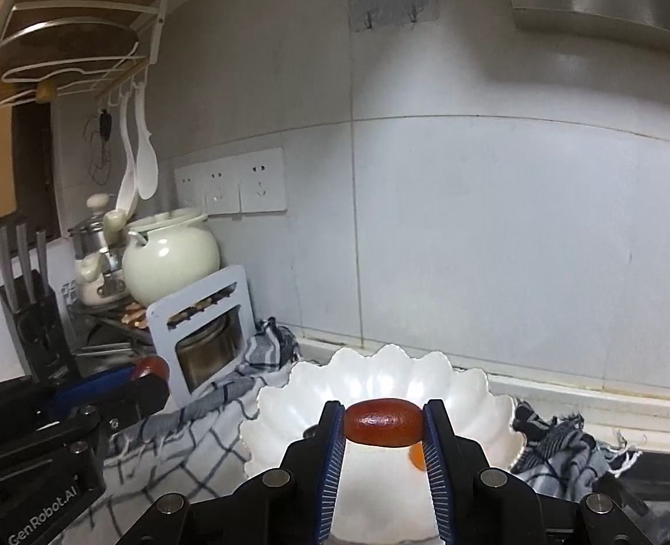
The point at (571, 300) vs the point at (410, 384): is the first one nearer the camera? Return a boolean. true
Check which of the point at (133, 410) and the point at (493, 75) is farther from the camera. the point at (493, 75)
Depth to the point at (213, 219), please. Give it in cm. 58.8 centimetres
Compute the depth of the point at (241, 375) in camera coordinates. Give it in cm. 50.5 centimetres
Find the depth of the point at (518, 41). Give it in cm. 28.9 centimetres
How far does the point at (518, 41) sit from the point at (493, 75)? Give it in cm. 5.2 centimetres
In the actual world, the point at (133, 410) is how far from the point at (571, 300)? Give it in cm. 41.7 centimetres
